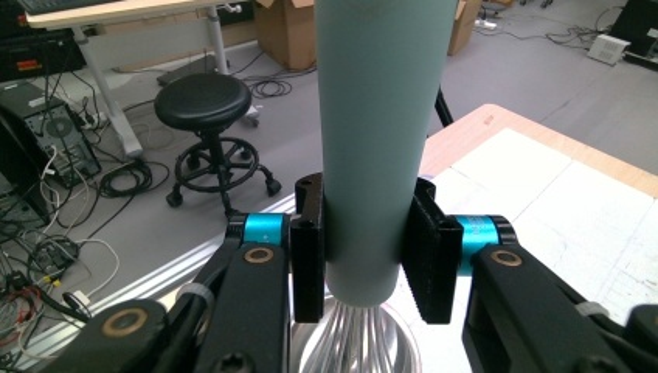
The range from the camera to pixel (233,45) is 2.51 metres.
The distance between the camera and pixel (374,174) comes out to 0.08 metres.
A straight line from pixel (292,56) to pixel (607,114) would be 1.97 metres long.
Of the two, pixel (25,232) and pixel (606,61), the farther is pixel (606,61).
